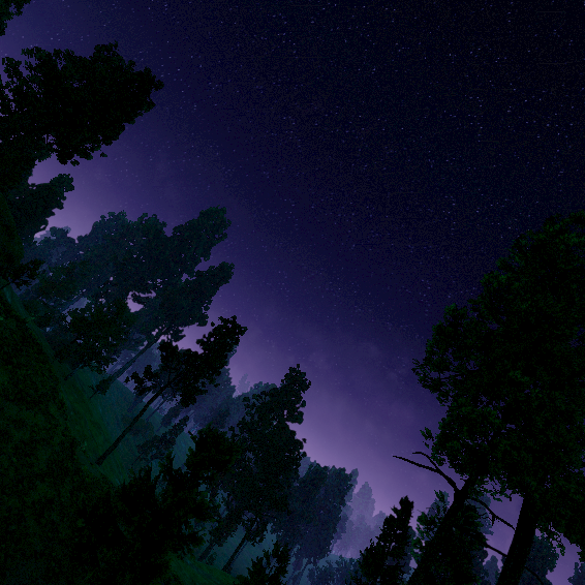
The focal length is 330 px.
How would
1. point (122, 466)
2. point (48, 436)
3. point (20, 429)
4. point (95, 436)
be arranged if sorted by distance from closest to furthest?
point (20, 429), point (48, 436), point (95, 436), point (122, 466)

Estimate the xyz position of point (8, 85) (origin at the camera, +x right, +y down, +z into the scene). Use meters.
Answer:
(-37.15, -27.06, 42.19)

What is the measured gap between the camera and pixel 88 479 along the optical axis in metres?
20.0

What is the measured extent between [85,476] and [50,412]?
670cm

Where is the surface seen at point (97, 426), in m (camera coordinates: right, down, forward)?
(-29.76, 20.41, 49.27)

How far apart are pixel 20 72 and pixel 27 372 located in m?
50.0

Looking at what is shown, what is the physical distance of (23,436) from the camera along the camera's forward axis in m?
13.3

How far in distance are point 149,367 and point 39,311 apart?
141 feet

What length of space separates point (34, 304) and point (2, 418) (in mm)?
70235

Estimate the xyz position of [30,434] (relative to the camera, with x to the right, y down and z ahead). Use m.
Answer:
(-11.24, 6.09, 13.75)

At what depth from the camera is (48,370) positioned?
53.8 ft

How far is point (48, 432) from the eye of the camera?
48.7ft

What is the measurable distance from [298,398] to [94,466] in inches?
1988

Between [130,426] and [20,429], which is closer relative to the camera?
[20,429]

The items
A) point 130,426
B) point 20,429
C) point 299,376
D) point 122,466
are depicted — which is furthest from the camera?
point 299,376

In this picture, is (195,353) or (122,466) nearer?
(195,353)

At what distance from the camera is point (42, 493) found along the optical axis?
13529 mm

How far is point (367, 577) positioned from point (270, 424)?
121 ft

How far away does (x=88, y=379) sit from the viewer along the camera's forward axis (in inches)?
3064

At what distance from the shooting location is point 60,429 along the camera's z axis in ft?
52.9

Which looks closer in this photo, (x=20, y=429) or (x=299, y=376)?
(x=20, y=429)

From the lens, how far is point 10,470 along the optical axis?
40.2 ft

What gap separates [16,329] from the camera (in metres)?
15.3
